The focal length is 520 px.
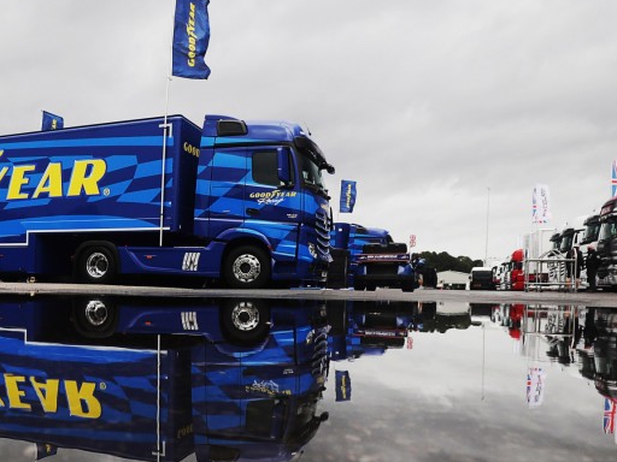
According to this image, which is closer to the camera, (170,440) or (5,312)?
(170,440)

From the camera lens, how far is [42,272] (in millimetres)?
11491

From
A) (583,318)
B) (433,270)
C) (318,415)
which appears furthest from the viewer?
(433,270)

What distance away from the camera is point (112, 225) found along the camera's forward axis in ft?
35.3

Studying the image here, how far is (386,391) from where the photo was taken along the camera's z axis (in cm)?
209

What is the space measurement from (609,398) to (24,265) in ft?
39.5

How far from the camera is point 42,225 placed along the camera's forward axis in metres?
11.2

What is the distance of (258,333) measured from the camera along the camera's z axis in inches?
156

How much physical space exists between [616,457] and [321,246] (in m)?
9.57

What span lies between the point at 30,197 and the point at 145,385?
36.3 feet

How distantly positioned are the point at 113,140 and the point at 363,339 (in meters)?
8.84

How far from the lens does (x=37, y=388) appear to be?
6.33ft

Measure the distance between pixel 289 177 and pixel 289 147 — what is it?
1.95 ft

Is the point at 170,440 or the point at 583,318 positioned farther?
the point at 583,318

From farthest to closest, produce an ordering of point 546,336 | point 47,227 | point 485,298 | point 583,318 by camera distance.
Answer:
1. point 485,298
2. point 47,227
3. point 583,318
4. point 546,336

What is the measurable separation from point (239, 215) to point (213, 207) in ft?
1.91

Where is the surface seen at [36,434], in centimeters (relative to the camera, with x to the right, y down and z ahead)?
(-76, 57, 136)

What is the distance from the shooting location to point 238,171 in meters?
10.4

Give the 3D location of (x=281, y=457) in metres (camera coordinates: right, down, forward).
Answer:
(-0.07, 0.56, 1.25)

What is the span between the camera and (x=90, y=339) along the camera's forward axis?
3.24 meters

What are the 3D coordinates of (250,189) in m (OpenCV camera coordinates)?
(-1.17, -0.81, 10.32)

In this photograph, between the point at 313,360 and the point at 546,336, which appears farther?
the point at 546,336

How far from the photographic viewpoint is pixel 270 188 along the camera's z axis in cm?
1019
